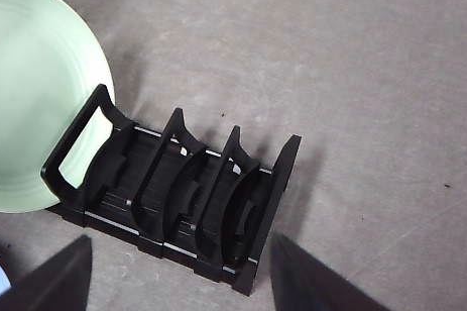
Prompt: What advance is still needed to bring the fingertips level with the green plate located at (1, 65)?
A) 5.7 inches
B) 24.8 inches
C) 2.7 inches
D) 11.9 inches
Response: D) 11.9 inches

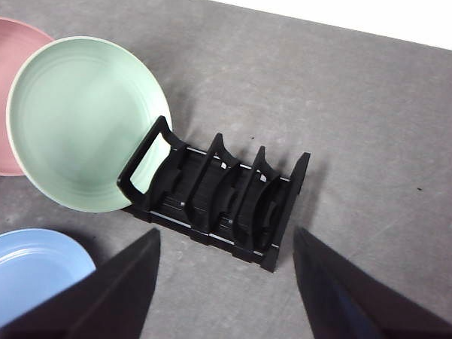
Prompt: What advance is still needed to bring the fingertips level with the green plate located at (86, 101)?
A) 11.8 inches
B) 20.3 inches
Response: A) 11.8 inches

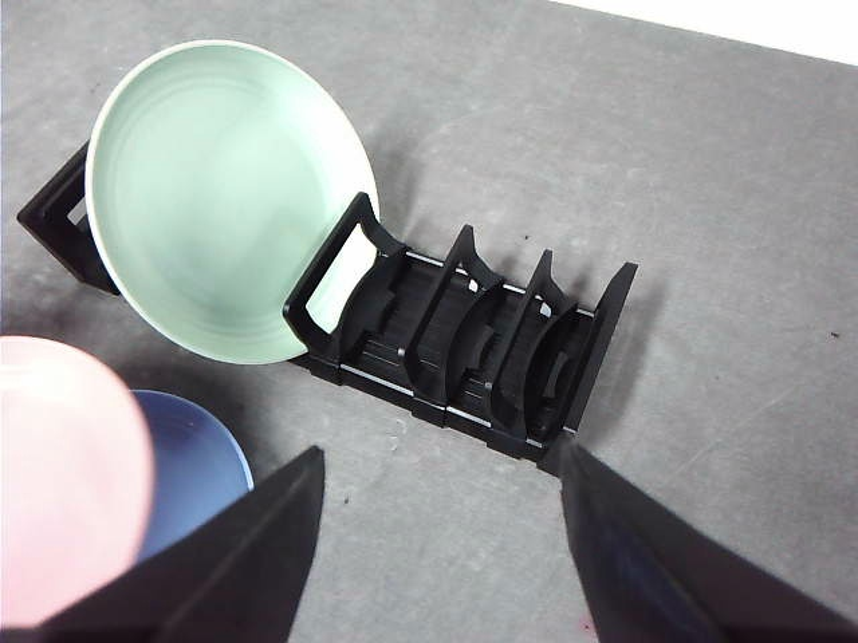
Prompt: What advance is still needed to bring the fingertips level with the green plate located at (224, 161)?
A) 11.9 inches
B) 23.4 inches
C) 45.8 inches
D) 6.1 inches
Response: A) 11.9 inches

